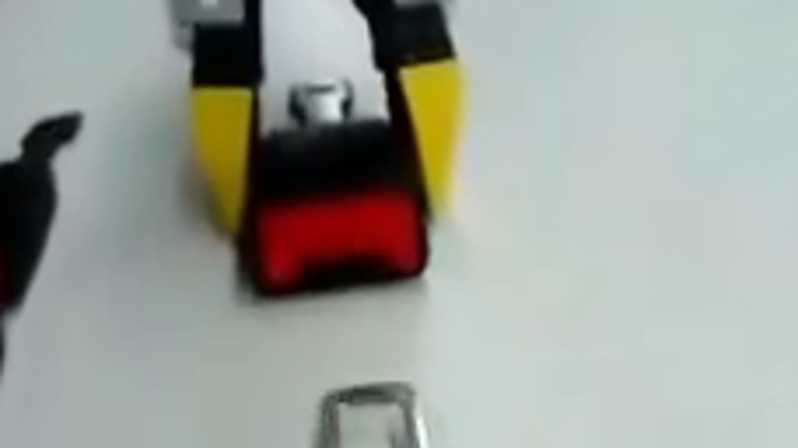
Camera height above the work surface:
12.7 centimeters
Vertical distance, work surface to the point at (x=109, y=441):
0.0 centimeters
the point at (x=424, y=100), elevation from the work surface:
3.7 centimeters
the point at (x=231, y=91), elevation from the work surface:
4.6 centimeters
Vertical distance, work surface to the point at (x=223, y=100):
4.4 centimeters
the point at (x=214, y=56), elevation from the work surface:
5.6 centimeters
